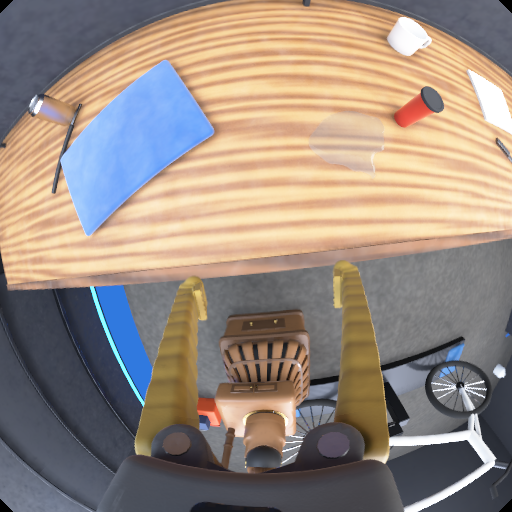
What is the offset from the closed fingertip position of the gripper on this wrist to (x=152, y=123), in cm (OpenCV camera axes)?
(-24.0, -32.2, 13.3)

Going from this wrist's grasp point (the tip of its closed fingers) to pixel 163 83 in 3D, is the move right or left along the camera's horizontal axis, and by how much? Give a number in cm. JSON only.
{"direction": "left", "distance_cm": 22.5}

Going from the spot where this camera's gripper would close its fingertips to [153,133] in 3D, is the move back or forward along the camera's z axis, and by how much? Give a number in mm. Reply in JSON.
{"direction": "forward", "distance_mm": 138}

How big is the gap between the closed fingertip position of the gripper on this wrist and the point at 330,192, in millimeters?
266

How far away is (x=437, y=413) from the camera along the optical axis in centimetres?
165.3

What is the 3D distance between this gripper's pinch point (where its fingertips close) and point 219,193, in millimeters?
254

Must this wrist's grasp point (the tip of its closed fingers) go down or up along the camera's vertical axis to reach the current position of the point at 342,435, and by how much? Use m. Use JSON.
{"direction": "down", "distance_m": 0.017}

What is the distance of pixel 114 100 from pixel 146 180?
0.265m

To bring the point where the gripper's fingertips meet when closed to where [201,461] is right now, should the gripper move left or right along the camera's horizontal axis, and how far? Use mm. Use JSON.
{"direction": "left", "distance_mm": 29}

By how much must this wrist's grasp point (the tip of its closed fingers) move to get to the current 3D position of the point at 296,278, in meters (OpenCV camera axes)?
(0.250, 0.114, 1.134)

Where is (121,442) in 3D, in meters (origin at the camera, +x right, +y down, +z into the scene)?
(-1.276, 1.770, 1.164)

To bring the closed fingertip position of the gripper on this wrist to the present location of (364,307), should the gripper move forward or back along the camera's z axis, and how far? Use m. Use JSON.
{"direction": "back", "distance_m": 0.109}

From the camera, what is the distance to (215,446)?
6.184 ft

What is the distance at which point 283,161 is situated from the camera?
0.389 metres

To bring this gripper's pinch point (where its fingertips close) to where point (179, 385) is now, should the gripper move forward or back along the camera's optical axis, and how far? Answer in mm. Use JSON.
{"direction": "back", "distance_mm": 155}

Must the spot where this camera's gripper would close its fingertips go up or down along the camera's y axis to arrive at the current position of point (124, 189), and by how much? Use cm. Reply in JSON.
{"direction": "up", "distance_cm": 18.2}

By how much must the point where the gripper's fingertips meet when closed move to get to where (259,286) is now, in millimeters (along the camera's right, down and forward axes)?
(9, 168, 1161)

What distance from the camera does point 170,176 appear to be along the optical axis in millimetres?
408

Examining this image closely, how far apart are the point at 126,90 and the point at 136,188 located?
27.6 centimetres

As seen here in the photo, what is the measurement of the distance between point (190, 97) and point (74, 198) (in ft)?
1.302
